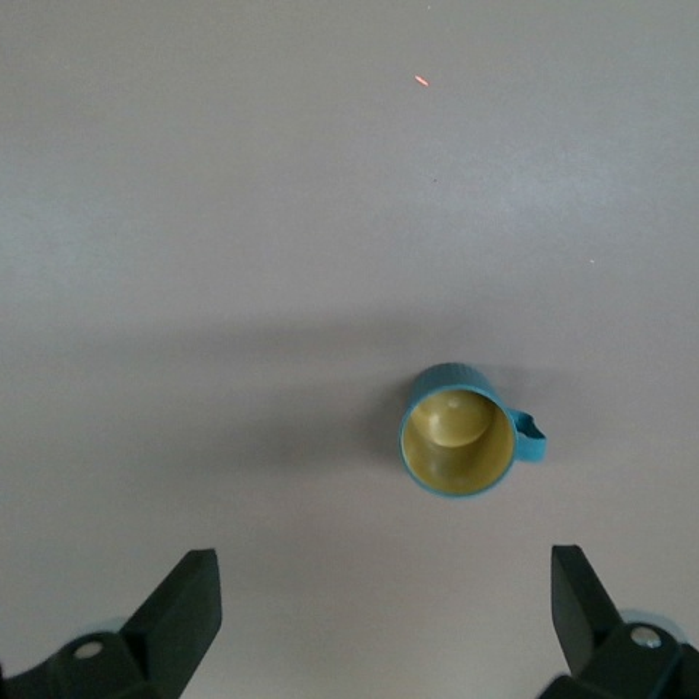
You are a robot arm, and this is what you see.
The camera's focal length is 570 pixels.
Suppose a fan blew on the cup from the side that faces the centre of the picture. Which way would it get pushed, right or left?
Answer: right
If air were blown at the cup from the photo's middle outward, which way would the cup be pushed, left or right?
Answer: right
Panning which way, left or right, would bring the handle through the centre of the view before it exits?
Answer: right
